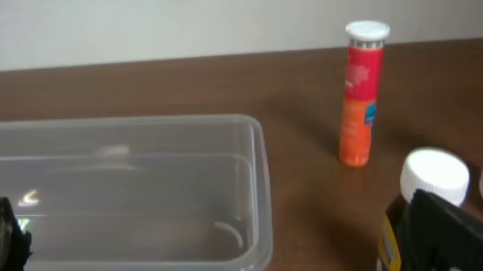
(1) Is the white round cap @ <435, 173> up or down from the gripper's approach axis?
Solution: Down.
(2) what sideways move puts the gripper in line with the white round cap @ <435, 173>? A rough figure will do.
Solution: 12cm to the right.
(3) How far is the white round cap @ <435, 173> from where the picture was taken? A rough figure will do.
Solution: Approx. 19cm.
